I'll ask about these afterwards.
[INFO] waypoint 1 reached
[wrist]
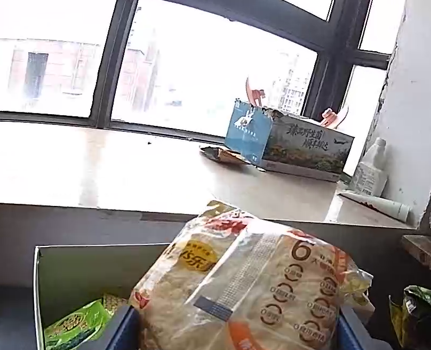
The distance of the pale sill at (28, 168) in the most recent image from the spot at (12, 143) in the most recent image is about 17.5 cm.
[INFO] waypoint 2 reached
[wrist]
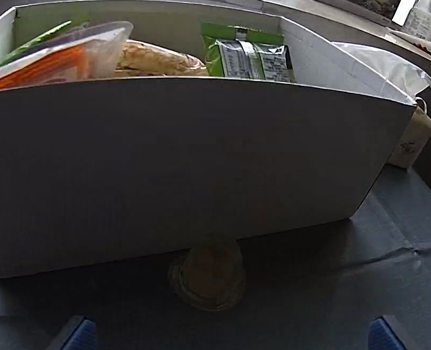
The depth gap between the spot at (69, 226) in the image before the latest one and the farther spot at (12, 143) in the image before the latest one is 19.7 cm.
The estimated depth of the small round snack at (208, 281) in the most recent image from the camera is 19.7 cm.
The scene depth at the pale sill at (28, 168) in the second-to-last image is 49.2 cm.
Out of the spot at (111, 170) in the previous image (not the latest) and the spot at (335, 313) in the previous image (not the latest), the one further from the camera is the spot at (111, 170) in the previous image (not the latest).
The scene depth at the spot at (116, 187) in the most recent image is 15.9 cm.
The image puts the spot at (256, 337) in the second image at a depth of 17.3 cm.
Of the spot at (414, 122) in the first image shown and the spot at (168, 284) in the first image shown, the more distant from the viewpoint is the spot at (414, 122) in the first image shown.
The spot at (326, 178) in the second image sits 21.9 cm from the camera.
